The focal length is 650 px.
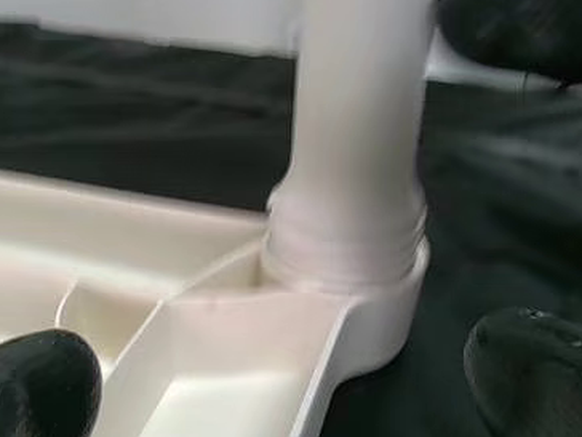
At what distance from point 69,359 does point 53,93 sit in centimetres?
34.9

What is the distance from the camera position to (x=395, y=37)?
0.578ft

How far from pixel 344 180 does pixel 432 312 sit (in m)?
0.075

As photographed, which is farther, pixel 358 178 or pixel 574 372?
pixel 358 178

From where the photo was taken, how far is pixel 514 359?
3.61 inches

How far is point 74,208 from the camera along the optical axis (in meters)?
0.223

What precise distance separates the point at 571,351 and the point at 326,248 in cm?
11.8

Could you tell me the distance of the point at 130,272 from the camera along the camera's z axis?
226 mm

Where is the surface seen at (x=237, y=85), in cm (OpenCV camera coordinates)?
(-3.5, -8.4, 41.8)

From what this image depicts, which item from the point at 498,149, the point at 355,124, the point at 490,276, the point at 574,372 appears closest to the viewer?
the point at 574,372

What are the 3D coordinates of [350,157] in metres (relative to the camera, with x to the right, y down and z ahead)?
(0.017, -0.017, 0.189)

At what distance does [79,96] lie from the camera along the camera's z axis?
397 millimetres

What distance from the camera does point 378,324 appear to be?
202 mm

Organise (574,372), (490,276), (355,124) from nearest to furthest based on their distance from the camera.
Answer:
(574,372), (355,124), (490,276)

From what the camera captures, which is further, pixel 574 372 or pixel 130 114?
pixel 130 114

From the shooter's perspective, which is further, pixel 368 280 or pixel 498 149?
pixel 498 149

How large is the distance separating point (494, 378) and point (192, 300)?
0.373 feet

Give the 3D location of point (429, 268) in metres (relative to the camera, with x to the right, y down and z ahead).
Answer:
(0.055, 0.020, 0.262)

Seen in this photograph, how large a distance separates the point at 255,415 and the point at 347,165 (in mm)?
77

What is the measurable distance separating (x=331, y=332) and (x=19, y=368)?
4.86 inches

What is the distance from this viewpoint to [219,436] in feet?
0.582

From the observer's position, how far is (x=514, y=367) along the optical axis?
0.092 metres

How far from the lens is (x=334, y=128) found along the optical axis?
0.615 feet
